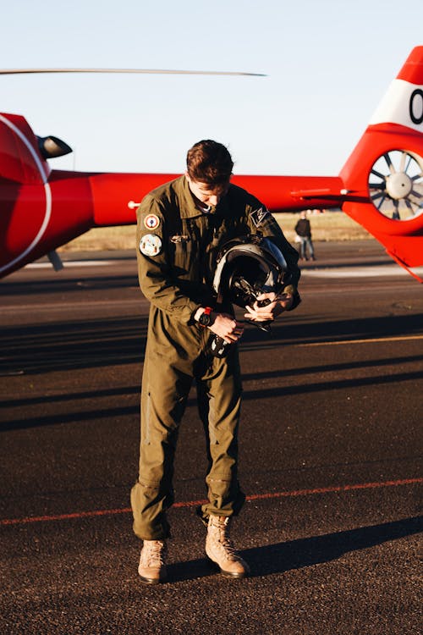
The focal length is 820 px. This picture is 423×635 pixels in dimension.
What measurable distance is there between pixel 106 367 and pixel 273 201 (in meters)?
2.89

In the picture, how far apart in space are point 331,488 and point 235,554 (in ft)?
4.76

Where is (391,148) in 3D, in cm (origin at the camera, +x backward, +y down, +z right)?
(-1006, -207, 221)

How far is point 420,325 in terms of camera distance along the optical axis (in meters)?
13.0

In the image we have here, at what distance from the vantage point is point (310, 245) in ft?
94.1

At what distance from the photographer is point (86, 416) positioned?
746 centimetres

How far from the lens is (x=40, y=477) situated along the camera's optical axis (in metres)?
5.74

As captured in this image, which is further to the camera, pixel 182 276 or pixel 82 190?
pixel 82 190

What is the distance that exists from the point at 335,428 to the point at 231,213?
10.5ft

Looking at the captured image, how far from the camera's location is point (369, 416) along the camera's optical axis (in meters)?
7.31

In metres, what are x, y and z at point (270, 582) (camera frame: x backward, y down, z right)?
(-4.00, 1.30, 0.29)

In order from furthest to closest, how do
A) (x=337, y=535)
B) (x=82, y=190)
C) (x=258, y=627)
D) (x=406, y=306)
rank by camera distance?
(x=406, y=306) > (x=82, y=190) > (x=337, y=535) > (x=258, y=627)

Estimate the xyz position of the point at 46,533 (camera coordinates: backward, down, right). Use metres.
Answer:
(-4.70, 1.24, -0.94)

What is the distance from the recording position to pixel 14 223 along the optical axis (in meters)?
9.49

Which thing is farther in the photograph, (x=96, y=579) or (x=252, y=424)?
(x=252, y=424)

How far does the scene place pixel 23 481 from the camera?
18.6 feet

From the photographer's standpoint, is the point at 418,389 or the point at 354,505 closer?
the point at 354,505

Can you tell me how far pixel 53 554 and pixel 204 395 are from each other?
119 centimetres

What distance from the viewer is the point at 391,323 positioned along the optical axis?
1322cm

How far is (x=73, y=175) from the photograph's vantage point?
32.7 ft

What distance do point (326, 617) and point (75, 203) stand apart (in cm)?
700

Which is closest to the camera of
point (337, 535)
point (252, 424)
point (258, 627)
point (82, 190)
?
point (258, 627)

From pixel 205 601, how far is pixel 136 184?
22.8 ft
